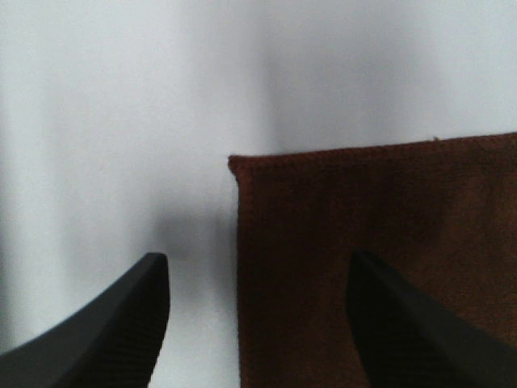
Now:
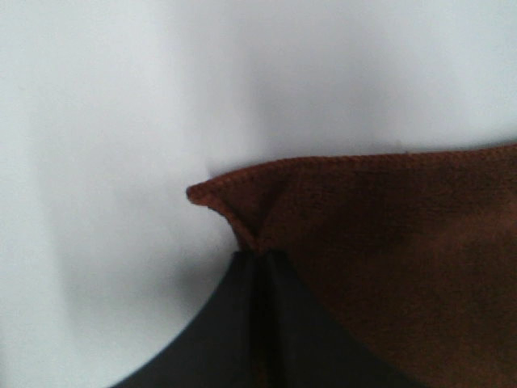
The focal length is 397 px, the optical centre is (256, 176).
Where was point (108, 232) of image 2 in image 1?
[135, 136]
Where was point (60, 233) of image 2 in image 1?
[87, 132]
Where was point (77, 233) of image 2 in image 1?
[104, 134]
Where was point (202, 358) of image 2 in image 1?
on the gripper
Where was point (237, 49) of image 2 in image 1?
out of view
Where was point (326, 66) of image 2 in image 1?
out of view
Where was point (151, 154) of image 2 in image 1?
[183, 62]
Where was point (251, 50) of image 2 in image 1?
out of view
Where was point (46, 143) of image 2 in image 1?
[77, 40]
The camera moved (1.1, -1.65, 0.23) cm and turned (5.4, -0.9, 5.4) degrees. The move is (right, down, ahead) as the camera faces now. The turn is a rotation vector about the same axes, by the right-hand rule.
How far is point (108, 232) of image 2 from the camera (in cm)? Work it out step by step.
Same point in image 1: (135, 136)
Lens distortion: small
With the camera's turn undone = (135, 136) rotated by (-5.4, 0.9, -5.4) degrees = (141, 185)
Shift in y = 185 - 232 = -47 px
Pixels from centre = 185 - 176 = 9 px
Depth = (focal length * move down - pixels from centre * move ahead) / shift = (397 * (-1.65) - 9 * 0.23) / (-47) = (-655.05 - 2.07) / (-47) = -657.12 / (-47) = 14.0 cm
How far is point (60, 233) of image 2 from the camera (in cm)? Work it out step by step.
Same point in image 1: (87, 132)
Lens distortion: small
With the camera's turn undone = (87, 132) rotated by (-5.4, 0.9, -5.4) degrees = (93, 185)
Shift in y = 185 - 233 = -48 px
Pixels from centre = 185 - 176 = 9 px
Depth = (focal length * move down - pixels from centre * move ahead) / shift = (397 * (-1.65) - 9 * 0.23) / (-48) = (-655.05 - 2.07) / (-48) = -657.12 / (-48) = 13.7 cm
